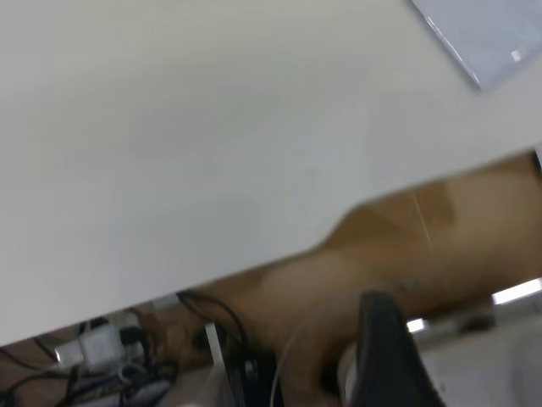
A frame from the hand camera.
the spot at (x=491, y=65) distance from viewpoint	453 mm.
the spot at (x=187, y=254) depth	423 mm.
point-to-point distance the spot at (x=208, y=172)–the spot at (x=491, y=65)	261 mm.
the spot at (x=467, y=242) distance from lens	1437 mm.
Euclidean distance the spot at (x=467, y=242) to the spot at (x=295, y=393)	628 mm.
